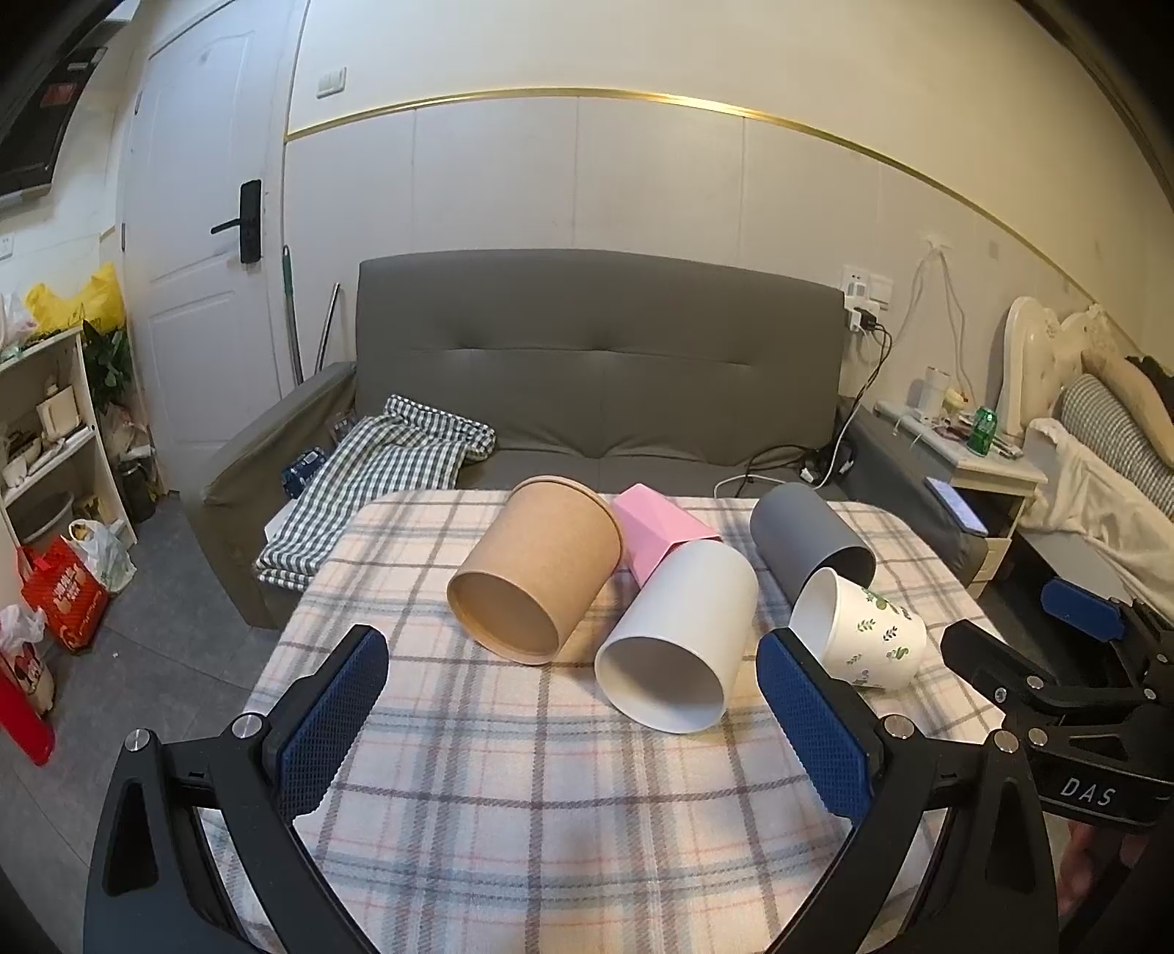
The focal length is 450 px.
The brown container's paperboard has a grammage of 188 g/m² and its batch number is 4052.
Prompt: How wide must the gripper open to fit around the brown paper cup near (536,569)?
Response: 0.073 m

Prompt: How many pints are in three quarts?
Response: Six pints.

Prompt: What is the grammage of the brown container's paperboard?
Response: The brown container's paperboard has a grammage of 188 g/m².

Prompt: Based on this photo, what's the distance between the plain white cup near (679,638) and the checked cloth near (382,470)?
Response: 0.707 m

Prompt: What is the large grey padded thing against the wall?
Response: A sofa.

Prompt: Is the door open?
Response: No, the door is closed.

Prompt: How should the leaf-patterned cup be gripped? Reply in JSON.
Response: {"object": "leaf-patterned cup", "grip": "across the sides", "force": "gentle", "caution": "avoid crushing the thin wall"}

